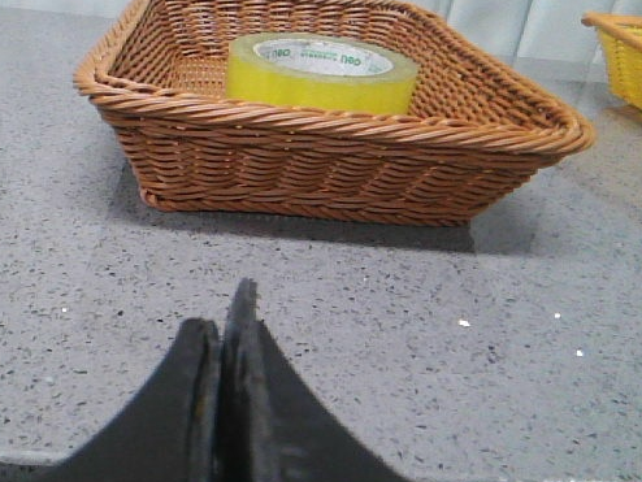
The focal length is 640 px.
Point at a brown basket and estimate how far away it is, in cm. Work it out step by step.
Location: (333, 165)
Edge pixels: (80, 92), (585, 119)
Apparent span = sqrt((585 - 80)^2 + (119 - 92)^2) = 506 px
Actual span ≈ 23.4 cm
Distance = focal length * actual span / apparent span = 640 * 23.4 / 506 = 29.6 cm
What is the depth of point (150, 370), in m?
0.220
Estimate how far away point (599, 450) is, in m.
0.207
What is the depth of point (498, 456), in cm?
20.1
